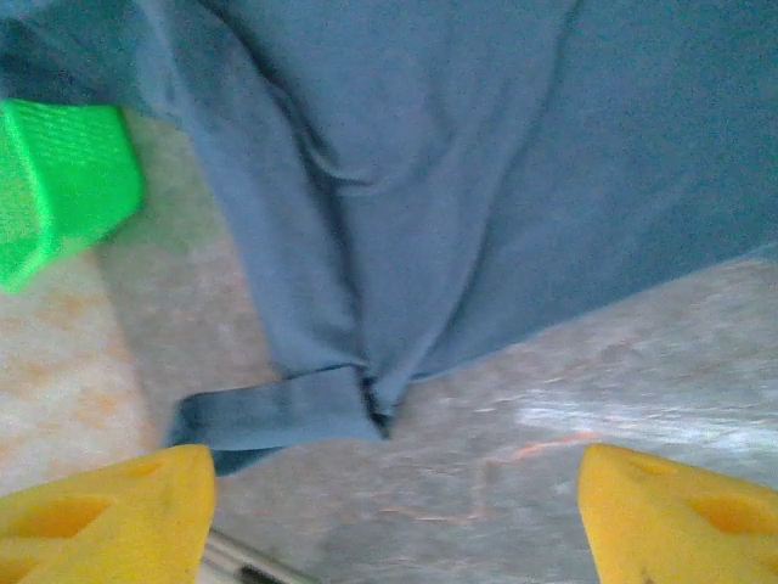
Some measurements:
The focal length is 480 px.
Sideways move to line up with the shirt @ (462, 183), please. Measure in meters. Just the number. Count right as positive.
0.034
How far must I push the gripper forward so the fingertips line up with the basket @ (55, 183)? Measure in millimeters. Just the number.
295
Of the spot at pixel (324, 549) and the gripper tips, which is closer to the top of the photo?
the gripper tips
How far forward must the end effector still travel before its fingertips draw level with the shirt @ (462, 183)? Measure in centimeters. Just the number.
17.2
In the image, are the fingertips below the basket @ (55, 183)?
yes
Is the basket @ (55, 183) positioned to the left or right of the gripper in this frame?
left
